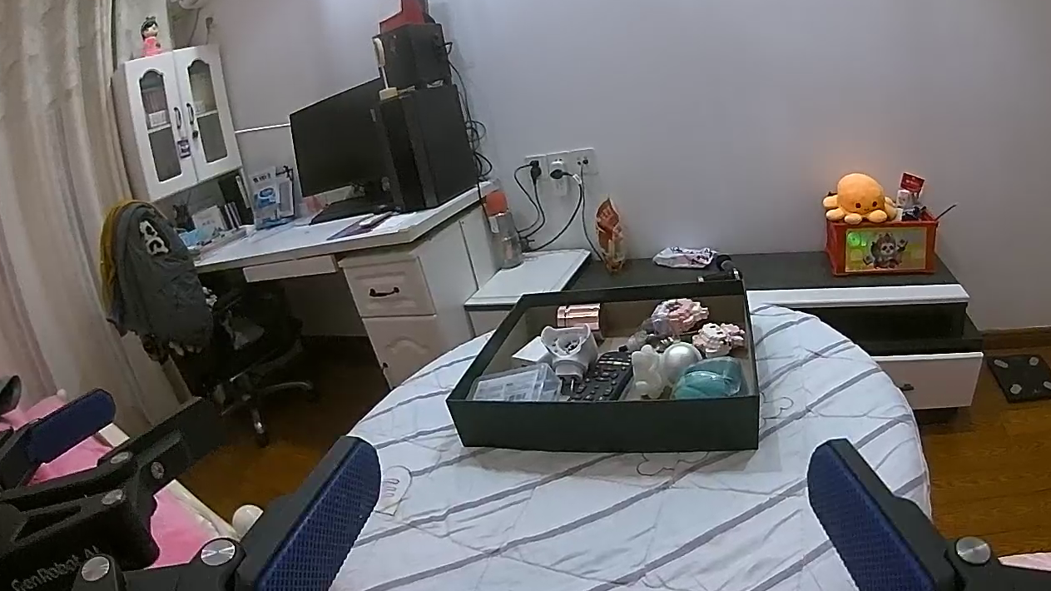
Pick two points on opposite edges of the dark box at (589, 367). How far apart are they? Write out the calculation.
True size ≈ 30.1 cm
Opposite edges: (468, 370), (756, 364)
Size in pixels = sqrt((756 - 468)^2 + (370 - 364)^2) = 288 px
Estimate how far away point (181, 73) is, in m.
1.706
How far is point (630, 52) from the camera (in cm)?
147.2
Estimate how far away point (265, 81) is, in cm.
189.8
